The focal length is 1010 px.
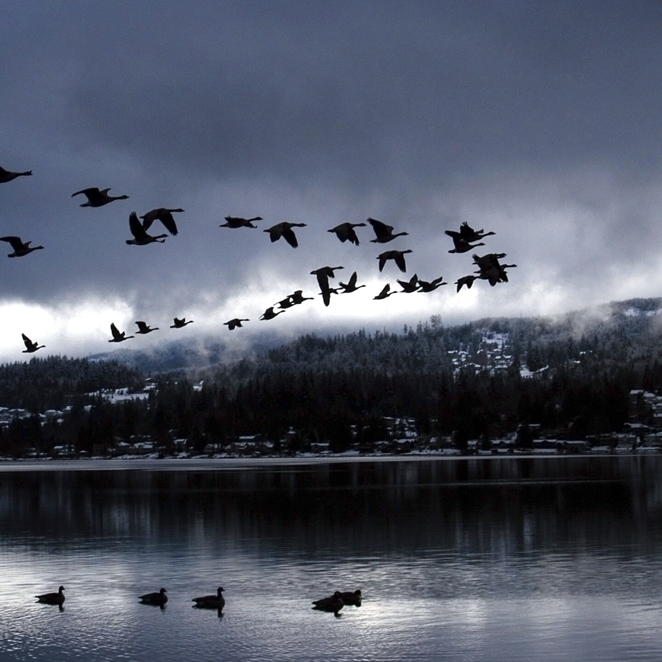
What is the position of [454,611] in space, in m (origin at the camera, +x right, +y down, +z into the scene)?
(4.84, 10.96, 39.69)

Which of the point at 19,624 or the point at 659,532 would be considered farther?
the point at 659,532

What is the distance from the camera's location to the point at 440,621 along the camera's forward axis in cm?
3800

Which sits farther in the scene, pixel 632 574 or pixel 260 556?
pixel 260 556

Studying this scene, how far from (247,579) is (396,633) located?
1339cm

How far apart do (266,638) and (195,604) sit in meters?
6.22

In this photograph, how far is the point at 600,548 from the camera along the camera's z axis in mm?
56250

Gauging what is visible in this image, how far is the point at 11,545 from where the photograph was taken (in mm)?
62625

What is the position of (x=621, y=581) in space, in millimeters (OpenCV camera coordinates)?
(12961, 11175, 45312)

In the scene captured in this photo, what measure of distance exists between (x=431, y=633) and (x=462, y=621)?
2140 millimetres

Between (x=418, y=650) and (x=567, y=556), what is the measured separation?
22.1 meters

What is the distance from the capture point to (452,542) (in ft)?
198

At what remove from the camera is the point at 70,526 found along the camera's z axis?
7475cm

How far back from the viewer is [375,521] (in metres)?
73.2

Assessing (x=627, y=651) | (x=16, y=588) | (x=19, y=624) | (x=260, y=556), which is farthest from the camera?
(x=260, y=556)

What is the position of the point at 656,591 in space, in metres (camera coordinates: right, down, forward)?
(13.69, 10.96, 42.72)

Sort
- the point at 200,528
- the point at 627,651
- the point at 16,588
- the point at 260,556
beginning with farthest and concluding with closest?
1. the point at 200,528
2. the point at 260,556
3. the point at 16,588
4. the point at 627,651

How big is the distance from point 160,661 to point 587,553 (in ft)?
95.4

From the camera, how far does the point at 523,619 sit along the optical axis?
125 ft

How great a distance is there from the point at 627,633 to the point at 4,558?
35.8 metres

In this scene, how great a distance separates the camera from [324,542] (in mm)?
61875

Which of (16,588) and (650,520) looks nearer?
(16,588)

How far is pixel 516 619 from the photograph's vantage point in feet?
125
